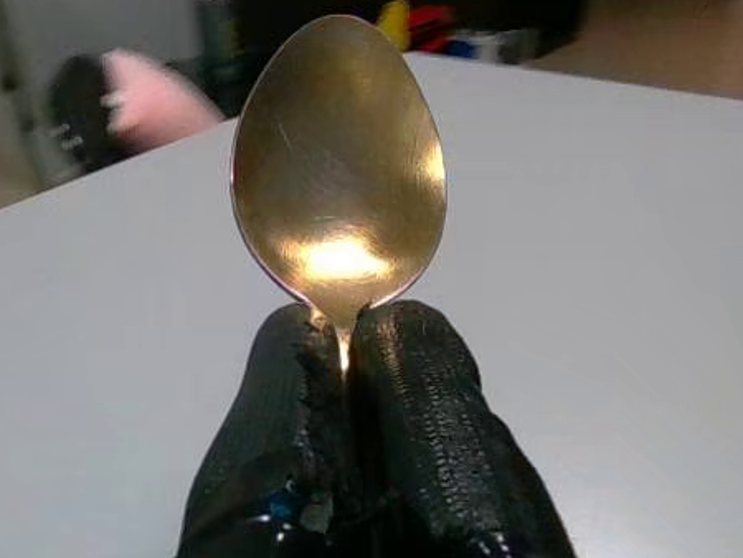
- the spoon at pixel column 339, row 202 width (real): 1.7 in.
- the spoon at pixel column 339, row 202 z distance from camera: 4.7 in.
